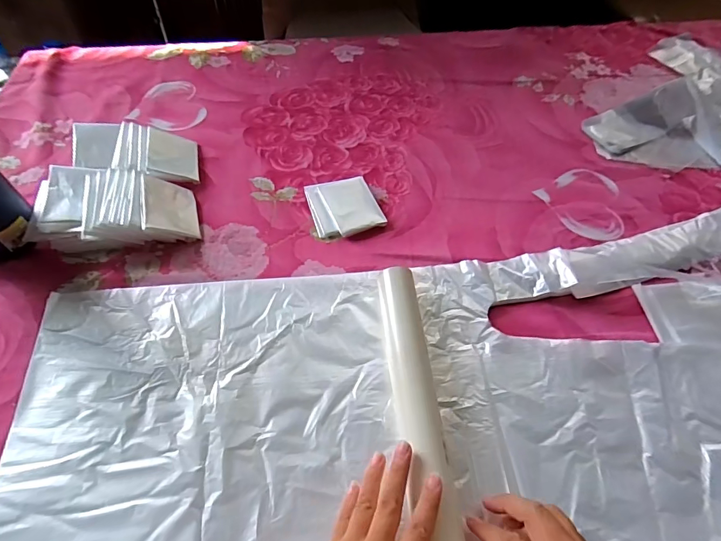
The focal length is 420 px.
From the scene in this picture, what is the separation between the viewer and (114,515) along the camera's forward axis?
33.4 cm

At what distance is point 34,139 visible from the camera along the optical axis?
1.919 feet

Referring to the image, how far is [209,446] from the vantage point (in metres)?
0.367

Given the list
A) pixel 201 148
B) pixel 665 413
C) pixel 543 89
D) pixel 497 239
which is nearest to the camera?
pixel 665 413

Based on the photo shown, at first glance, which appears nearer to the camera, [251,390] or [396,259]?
[251,390]

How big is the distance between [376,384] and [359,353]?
0.118 ft

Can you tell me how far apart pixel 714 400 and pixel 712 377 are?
2.3cm

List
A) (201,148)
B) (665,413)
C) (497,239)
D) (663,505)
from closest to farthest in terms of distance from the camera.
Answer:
1. (663,505)
2. (665,413)
3. (497,239)
4. (201,148)

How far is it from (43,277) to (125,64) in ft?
1.392

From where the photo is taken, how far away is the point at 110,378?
1.302 feet

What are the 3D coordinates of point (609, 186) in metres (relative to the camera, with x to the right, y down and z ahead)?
(0.342, -0.116, 0.570)

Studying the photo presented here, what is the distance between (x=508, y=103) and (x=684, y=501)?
0.564 m

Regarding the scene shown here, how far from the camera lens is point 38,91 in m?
0.636

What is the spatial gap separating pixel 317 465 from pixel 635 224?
0.484 metres

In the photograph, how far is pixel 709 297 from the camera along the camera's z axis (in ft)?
1.471

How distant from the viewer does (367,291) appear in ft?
1.520

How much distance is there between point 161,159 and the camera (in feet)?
1.742

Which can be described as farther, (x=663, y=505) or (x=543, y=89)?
(x=543, y=89)

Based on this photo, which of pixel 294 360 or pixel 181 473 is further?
pixel 294 360

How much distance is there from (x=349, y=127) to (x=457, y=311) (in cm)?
33.7

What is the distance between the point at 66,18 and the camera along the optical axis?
4.370ft

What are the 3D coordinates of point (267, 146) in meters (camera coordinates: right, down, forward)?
(-0.133, -0.177, 0.594)

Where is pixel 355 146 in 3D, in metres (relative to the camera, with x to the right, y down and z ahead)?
(-0.007, -0.181, 0.605)
